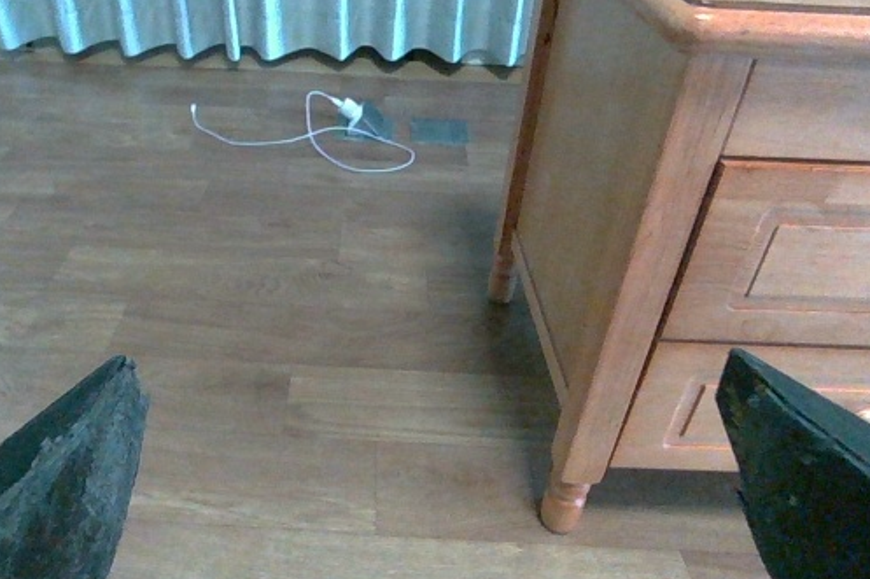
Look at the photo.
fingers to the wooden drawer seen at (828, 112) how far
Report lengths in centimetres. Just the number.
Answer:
42.2
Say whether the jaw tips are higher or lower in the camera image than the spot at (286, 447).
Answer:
higher
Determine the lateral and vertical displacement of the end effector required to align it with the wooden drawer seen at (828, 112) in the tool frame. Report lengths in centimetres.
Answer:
right: 27.2, then down: 7.0
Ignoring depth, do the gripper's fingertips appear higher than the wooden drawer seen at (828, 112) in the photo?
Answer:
no
